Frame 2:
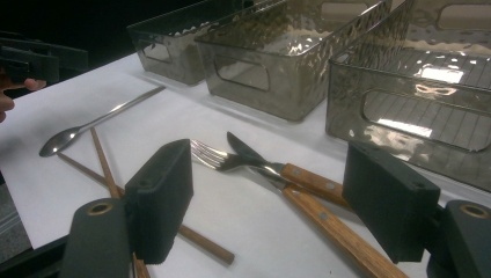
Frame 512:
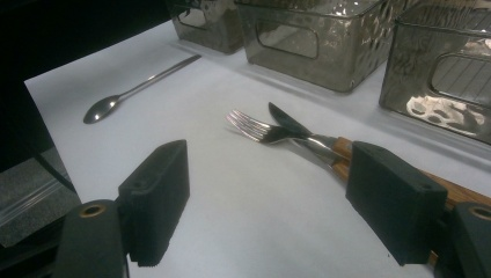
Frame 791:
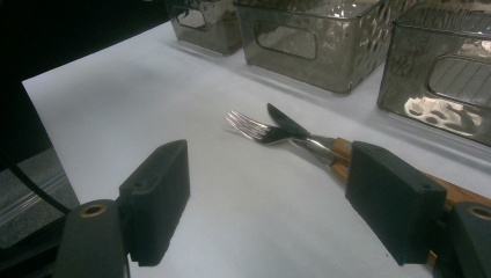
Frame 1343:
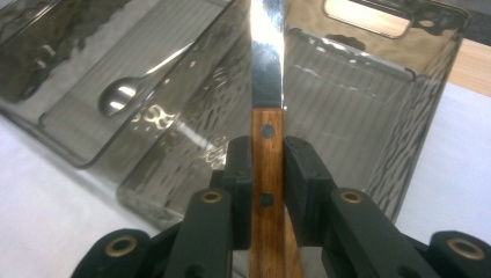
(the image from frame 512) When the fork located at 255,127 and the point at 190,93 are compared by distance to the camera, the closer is the fork located at 255,127.
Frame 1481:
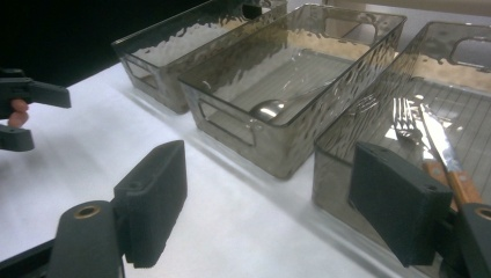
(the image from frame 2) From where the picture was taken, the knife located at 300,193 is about 19.0 cm away.
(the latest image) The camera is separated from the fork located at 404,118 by 29.4 cm.
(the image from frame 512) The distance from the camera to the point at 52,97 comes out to 37.0 cm.
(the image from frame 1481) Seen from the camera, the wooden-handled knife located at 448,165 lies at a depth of 23.9 cm.
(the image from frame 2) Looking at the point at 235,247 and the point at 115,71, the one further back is the point at 115,71.
